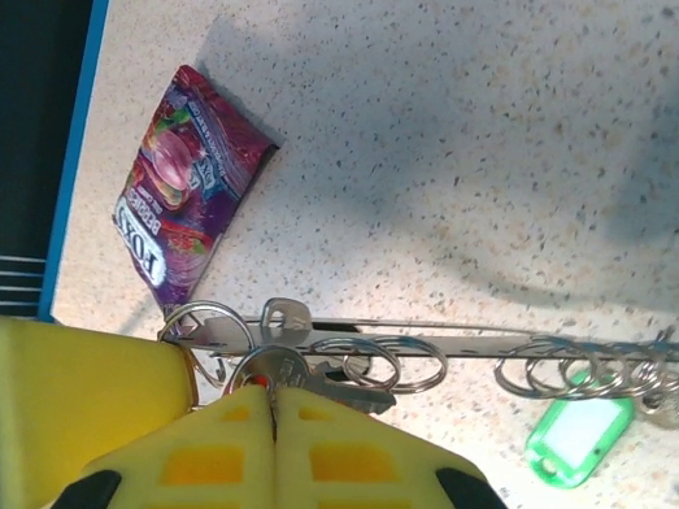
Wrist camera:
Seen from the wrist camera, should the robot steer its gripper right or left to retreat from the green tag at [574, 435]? Left
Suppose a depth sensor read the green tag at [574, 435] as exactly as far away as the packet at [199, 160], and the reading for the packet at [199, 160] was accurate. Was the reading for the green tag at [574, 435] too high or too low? Too high
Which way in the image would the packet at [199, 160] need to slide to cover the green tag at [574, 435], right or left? Right
